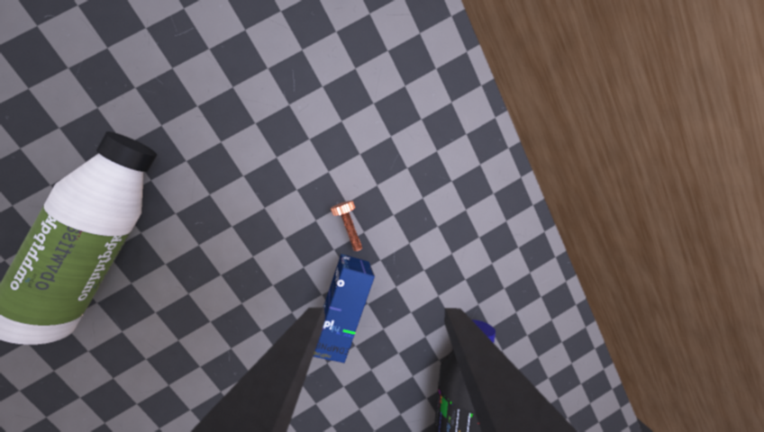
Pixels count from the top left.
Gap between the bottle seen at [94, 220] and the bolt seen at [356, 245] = 128 millimetres
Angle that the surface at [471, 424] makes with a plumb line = 69°
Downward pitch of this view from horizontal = 76°
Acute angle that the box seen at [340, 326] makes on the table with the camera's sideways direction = 71°
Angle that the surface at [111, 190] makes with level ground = 37°
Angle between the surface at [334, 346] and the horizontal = 0°
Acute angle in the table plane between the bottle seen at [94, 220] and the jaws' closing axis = 57°
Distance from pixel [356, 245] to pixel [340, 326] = 65 millimetres
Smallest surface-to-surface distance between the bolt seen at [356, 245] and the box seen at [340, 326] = 8 millimetres
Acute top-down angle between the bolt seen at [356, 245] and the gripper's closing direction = 71°
